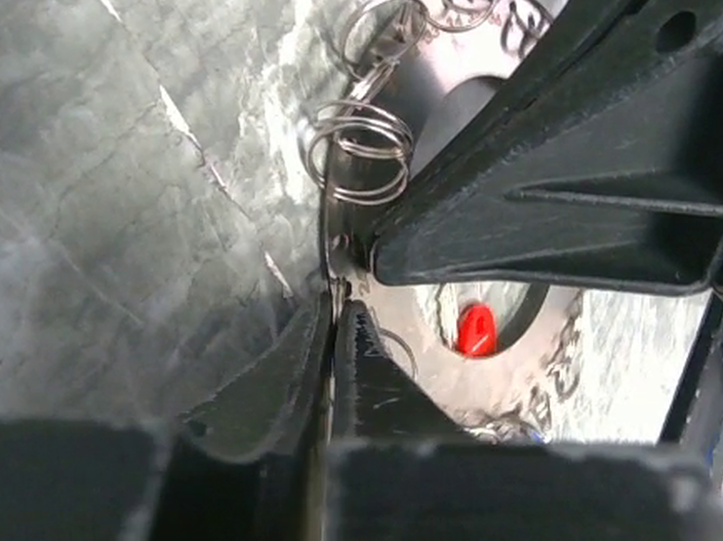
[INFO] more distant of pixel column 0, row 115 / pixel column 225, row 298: Pixel column 225, row 298.
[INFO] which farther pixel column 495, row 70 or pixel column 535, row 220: Pixel column 495, row 70.
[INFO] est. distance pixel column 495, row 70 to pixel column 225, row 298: 12 centimetres.
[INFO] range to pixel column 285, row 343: 11 centimetres.
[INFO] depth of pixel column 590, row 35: 13 centimetres.
